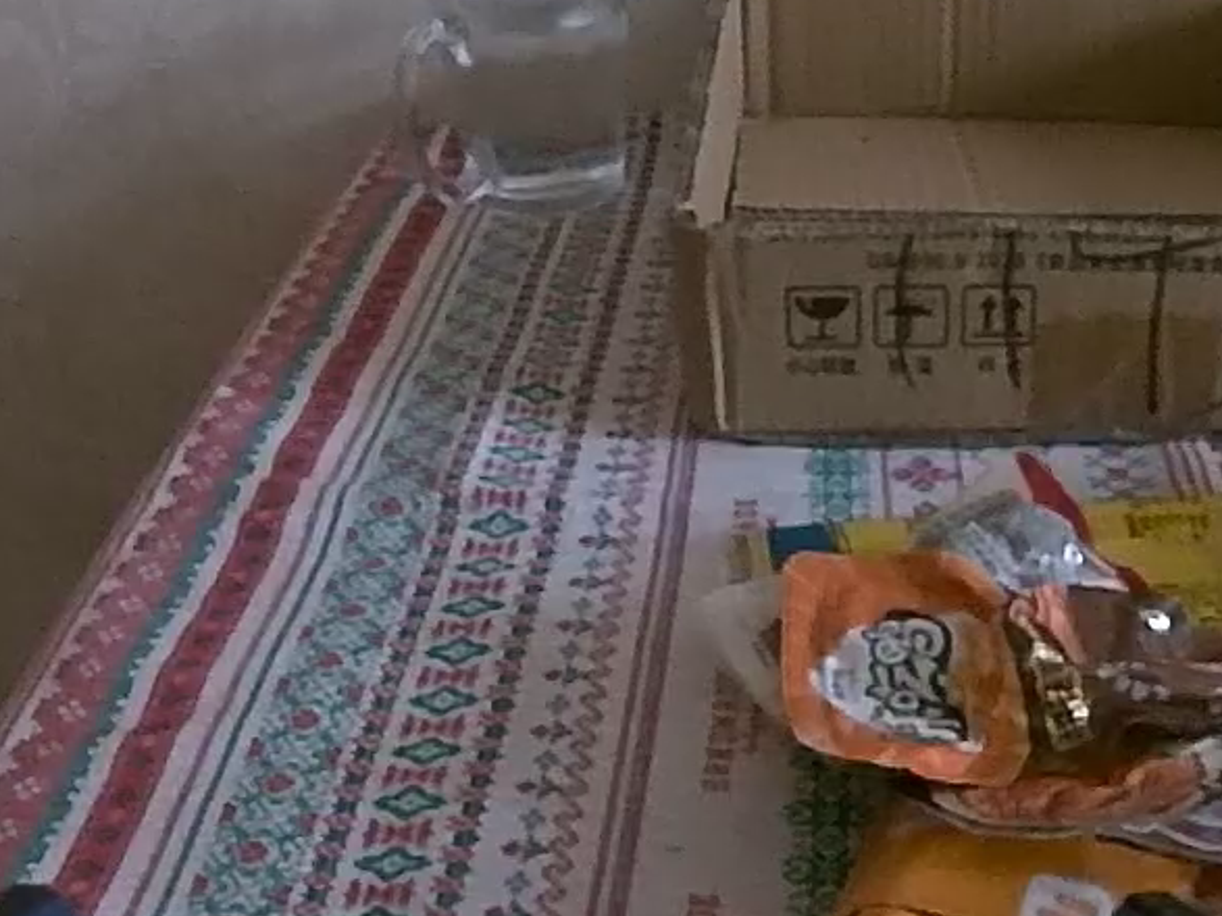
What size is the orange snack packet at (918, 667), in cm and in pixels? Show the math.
Real size ≈ 5.2 cm
Edge pixels: (779, 667), (1019, 667)
Size in the image = 1019 − 779 = 240 px
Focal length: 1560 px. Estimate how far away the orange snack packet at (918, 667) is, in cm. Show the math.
Depth = focal length × real size ÷ size in the image = 1560 × 5.2 ÷ 240 = 33.8 cm
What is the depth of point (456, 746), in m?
0.361
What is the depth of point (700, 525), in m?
0.424
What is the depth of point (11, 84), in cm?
69.4
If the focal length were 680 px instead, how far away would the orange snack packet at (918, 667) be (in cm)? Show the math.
Depth = focal length × real size ÷ size in the image = 680 × 5.2 ÷ 240 = 14.7 cm
